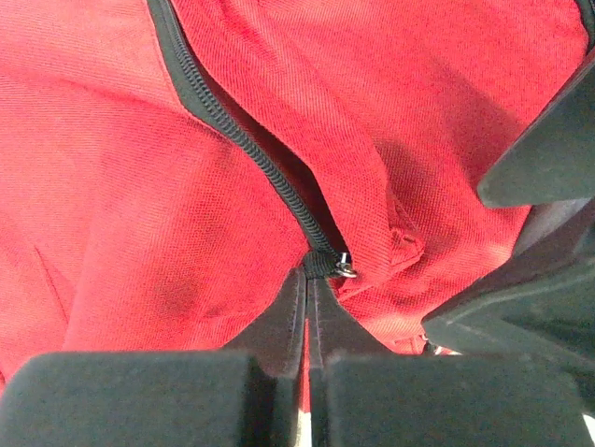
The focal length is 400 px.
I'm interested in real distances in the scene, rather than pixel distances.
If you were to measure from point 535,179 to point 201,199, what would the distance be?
0.444 feet

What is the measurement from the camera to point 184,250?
171 millimetres

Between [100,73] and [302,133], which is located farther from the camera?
[100,73]

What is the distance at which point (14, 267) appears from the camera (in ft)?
0.72

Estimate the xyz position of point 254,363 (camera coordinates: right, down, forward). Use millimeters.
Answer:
(-4, 14, 39)

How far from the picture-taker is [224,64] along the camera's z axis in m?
0.14

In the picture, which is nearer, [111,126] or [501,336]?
[501,336]

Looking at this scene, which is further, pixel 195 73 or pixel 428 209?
pixel 428 209

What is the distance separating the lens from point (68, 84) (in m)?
0.18

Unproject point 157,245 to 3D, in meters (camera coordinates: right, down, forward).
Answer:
(-0.058, 0.009, 0.170)

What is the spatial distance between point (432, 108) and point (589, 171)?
0.07 meters

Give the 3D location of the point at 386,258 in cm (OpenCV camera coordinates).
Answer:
(3.2, 1.3, 14.4)

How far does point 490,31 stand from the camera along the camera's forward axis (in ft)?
0.67

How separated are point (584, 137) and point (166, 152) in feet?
0.53

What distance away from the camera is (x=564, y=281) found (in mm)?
76

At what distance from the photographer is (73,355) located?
3.5 centimetres

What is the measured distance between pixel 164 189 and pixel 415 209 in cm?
10.9

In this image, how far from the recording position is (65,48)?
0.17m

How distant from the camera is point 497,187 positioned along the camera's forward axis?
6.46 inches

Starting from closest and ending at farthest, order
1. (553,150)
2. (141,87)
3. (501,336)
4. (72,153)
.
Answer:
(501,336) → (553,150) → (141,87) → (72,153)

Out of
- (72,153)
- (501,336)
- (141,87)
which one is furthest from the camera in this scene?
(72,153)

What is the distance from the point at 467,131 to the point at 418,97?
0.03 metres

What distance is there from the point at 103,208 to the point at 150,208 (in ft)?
0.09
